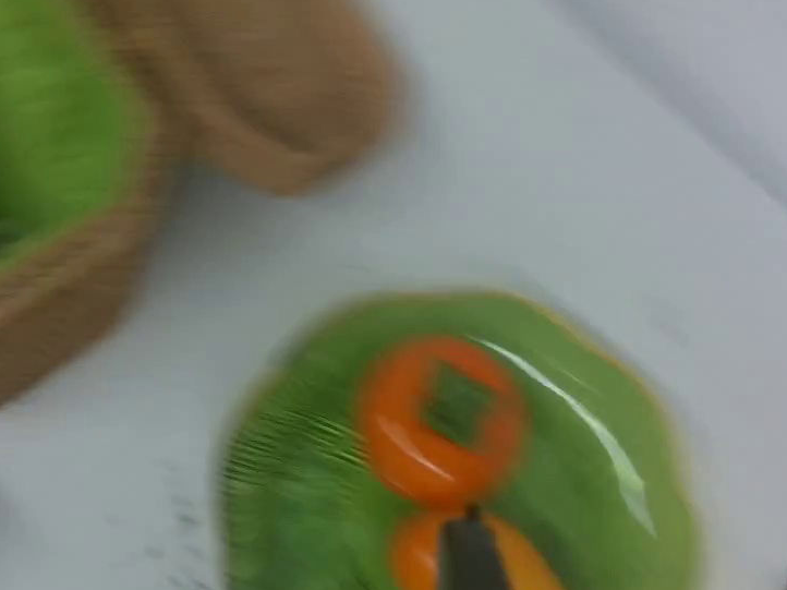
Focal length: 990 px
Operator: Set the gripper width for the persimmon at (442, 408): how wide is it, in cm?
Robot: 8.3 centimetres
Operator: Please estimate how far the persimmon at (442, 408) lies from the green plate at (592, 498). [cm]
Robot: 10.4 centimetres
